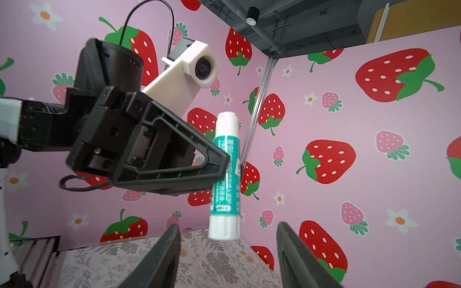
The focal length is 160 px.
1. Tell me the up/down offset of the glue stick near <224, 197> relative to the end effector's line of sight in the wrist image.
1.5 centimetres up
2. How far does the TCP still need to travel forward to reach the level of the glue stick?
Approximately 1.2 centimetres
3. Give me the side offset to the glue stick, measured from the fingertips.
0.2 centimetres left
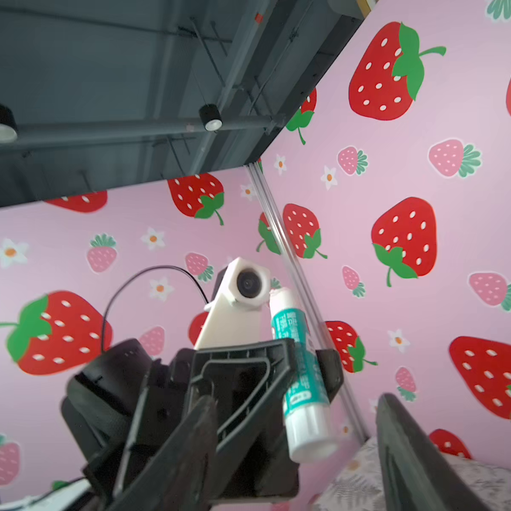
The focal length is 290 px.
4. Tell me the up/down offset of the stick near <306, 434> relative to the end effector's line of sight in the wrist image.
1.4 centimetres down
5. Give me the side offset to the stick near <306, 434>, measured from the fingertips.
0.4 centimetres right
